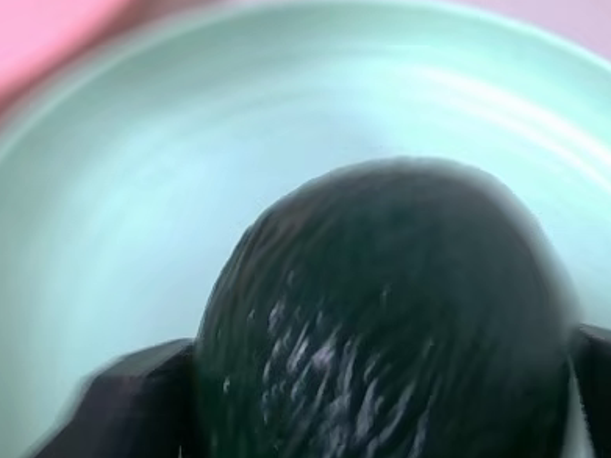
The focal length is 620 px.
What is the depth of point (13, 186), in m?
0.135
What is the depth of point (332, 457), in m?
0.069
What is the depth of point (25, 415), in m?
0.130
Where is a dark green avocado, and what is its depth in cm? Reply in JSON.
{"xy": [383, 368], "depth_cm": 7.1}
